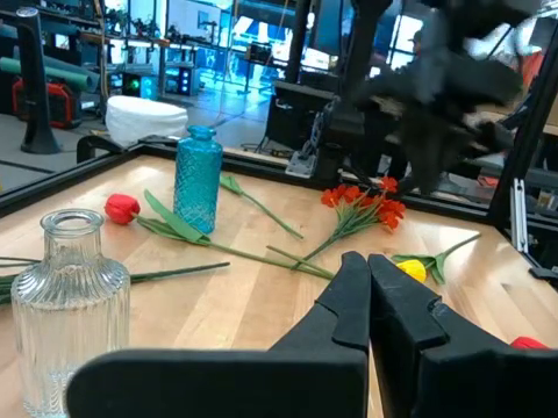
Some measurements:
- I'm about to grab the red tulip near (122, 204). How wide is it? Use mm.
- 35 mm.
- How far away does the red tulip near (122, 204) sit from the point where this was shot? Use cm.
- 48.2 cm.
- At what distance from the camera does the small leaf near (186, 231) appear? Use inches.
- 18.9 in.
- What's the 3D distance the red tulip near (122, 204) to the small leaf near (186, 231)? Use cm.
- 9.0 cm.
